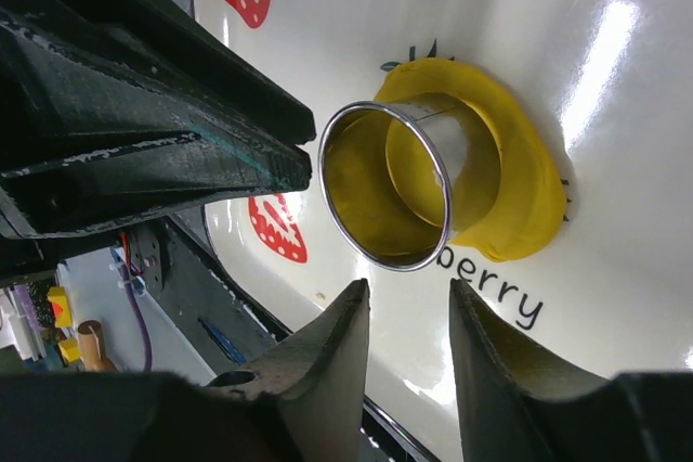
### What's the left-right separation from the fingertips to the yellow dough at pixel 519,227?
Just about 0.039 meters to the right.

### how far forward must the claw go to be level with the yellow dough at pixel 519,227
0.028 meters.

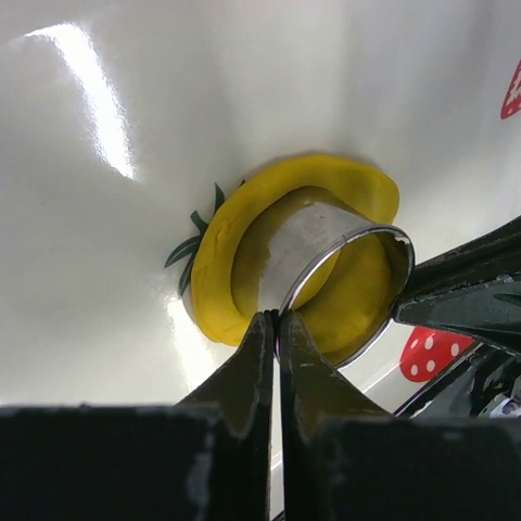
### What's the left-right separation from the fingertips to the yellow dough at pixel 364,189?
Just about 0.033 meters to the right.

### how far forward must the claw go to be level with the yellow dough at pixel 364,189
0.056 meters.

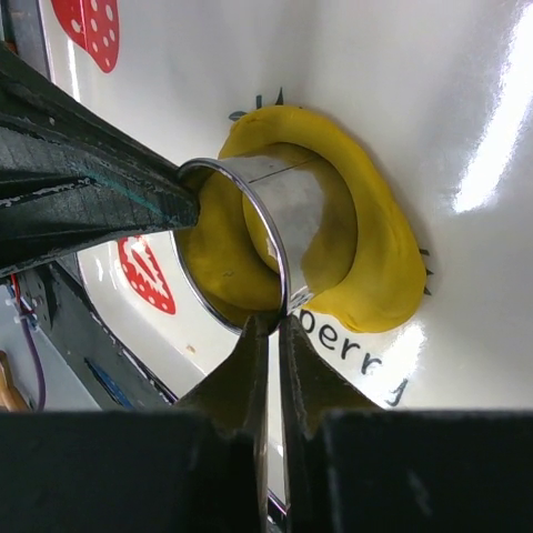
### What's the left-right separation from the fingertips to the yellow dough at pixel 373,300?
Just about 0.031 meters to the right.

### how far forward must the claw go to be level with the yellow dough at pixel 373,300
0.009 meters.

